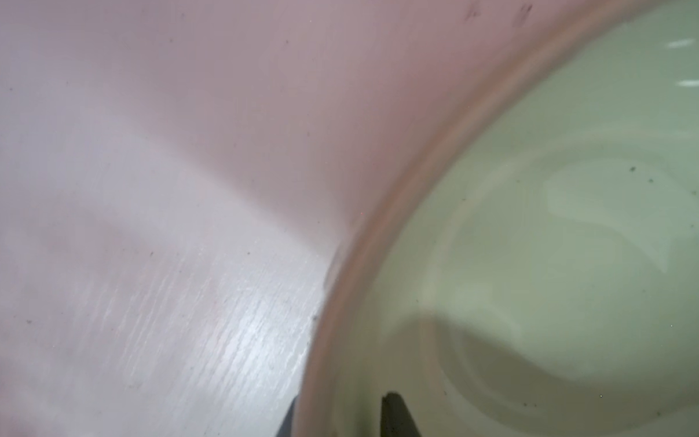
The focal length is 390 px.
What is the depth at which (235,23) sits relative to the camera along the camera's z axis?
108 mm

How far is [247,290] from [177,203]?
0.114 feet

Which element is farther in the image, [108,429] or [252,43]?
[108,429]

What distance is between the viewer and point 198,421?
0.14 meters

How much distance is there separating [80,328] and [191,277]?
0.04 metres

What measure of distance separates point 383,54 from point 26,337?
0.15m

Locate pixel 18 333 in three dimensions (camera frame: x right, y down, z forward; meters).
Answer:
(-0.116, 0.037, 0.138)

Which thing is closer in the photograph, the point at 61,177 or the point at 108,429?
the point at 61,177

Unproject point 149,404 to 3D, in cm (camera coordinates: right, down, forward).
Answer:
(-7.2, 6.2, 14.4)

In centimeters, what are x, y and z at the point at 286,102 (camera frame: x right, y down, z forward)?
(-1.8, -3.2, 11.4)

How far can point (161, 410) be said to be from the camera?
0.14m

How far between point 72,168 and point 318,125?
3.10 inches

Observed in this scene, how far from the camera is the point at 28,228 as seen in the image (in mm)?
127

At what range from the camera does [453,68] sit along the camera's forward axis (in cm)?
11.0

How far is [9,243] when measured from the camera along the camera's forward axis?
128mm

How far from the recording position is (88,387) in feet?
0.47

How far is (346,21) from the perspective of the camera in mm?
108

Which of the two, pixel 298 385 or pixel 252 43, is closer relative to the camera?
pixel 252 43

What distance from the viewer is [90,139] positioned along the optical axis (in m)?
0.12

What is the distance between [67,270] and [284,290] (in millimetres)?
73

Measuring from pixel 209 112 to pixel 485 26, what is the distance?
83 millimetres
